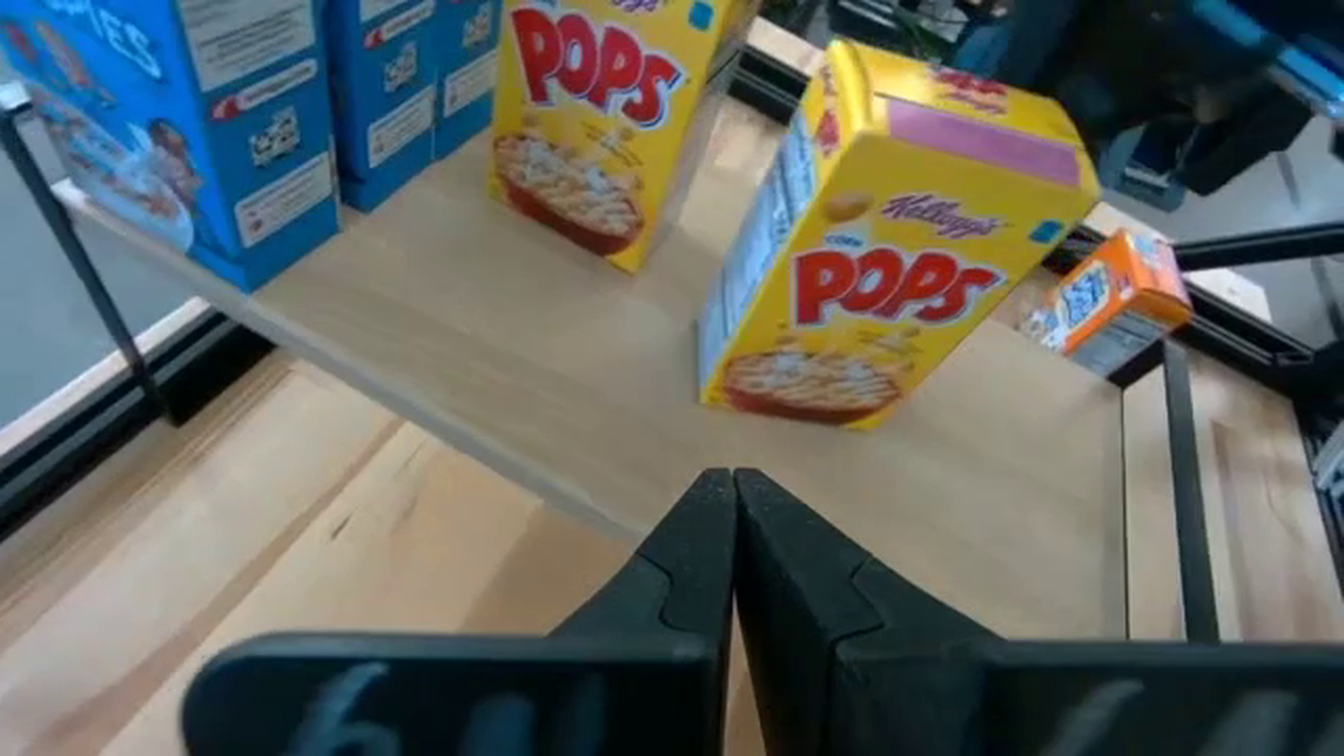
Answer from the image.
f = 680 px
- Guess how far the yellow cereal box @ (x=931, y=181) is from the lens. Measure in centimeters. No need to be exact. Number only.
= 16
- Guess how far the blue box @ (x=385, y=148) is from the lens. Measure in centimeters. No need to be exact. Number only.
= 24
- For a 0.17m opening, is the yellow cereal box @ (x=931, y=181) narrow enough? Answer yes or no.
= yes
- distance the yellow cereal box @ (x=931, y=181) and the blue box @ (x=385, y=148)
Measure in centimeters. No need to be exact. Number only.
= 19
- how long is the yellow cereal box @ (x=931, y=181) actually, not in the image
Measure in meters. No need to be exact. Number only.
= 0.12
